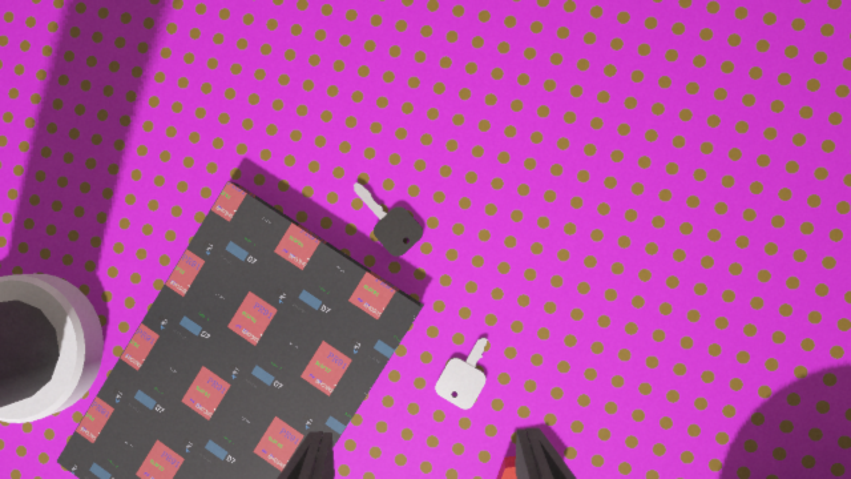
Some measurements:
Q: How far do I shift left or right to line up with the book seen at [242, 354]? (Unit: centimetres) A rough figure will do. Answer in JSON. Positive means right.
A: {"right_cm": -11}
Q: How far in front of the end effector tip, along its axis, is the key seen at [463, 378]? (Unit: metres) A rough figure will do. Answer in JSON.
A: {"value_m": 0.21}
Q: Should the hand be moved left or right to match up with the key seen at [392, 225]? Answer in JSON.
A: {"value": "left"}
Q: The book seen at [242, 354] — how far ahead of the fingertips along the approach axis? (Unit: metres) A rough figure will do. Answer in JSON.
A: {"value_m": 0.22}
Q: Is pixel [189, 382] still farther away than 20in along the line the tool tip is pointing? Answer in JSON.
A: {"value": false}
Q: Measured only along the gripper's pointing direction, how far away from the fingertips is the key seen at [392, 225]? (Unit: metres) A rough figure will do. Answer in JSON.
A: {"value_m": 0.24}
